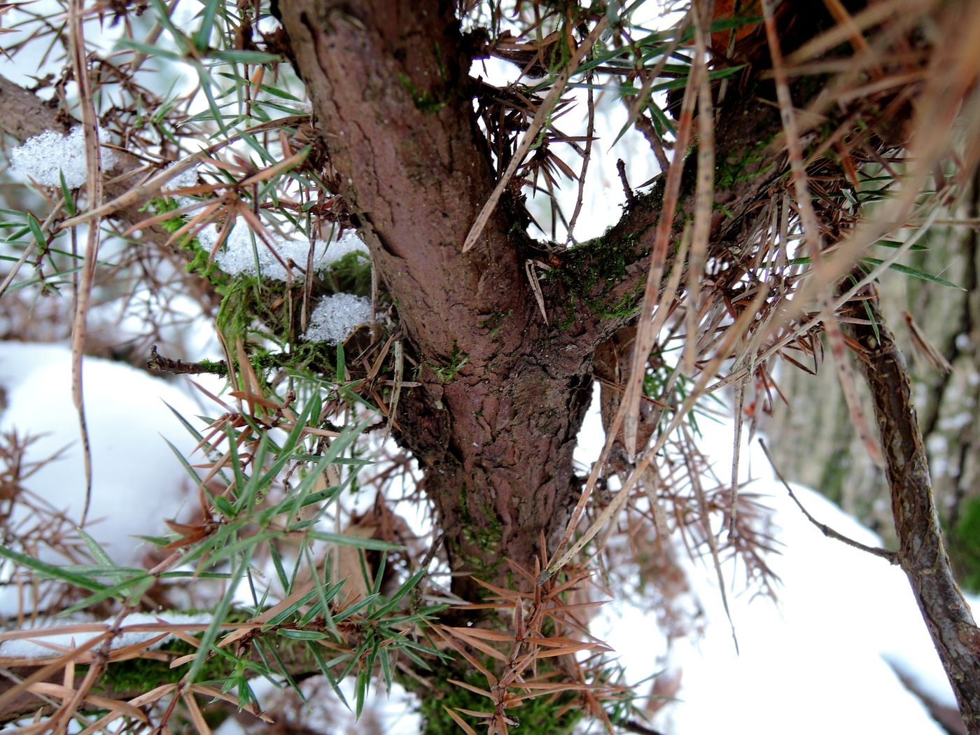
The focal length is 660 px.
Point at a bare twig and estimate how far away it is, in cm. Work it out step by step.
Pixel: (823, 526)
Endpoints: (759, 443), (896, 563)
Apparent size = √((896 - 759)² + (563 - 443)²) = 182 px
True size ≈ 5.5 cm
Depth = focal length × true size / apparent size = 660 × 5.5 / 182 = 19.9 cm
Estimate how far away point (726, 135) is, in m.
0.15
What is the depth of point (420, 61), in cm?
14.2
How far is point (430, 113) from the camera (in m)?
0.15
